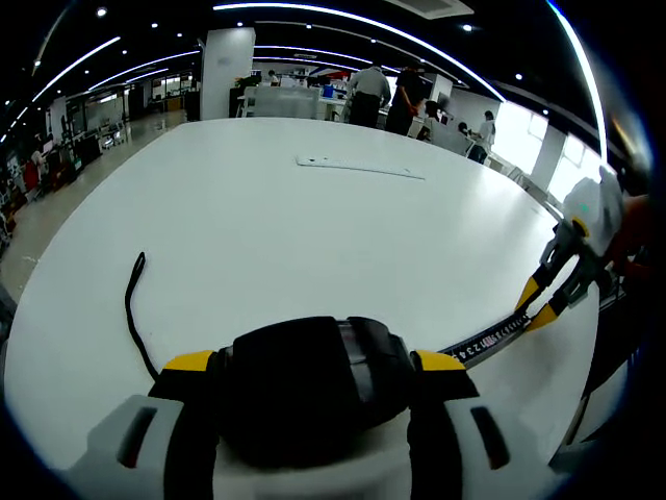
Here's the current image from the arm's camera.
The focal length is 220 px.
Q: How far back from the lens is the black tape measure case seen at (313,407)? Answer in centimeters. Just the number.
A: 4.8
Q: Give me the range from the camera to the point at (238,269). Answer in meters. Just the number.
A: 0.179
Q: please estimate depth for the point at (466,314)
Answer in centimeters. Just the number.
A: 18.0
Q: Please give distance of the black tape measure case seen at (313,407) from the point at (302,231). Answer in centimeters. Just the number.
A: 19.5
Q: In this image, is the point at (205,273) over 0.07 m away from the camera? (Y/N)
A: Y
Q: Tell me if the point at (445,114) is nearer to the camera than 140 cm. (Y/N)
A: N
